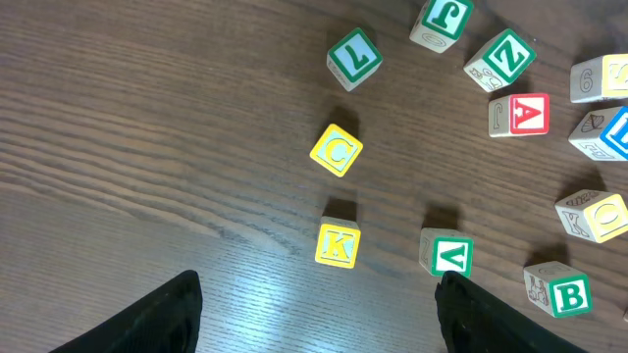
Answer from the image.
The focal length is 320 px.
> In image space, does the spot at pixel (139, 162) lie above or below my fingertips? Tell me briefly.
In the camera image, the spot at pixel (139, 162) is above the fingertips.
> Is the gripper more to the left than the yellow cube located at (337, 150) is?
yes
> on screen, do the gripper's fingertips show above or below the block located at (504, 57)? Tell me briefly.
The gripper's fingertips appear below the block located at (504, 57) in the image.
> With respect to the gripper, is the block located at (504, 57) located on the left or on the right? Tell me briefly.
Hmm, right.
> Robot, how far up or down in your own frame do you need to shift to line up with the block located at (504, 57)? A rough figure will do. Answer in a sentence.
It's 5 cm up.
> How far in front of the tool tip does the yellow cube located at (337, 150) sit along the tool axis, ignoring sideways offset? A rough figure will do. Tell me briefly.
15 cm along the approach axis.
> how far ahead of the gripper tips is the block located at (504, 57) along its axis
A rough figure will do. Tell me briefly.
The block located at (504, 57): 17 cm.
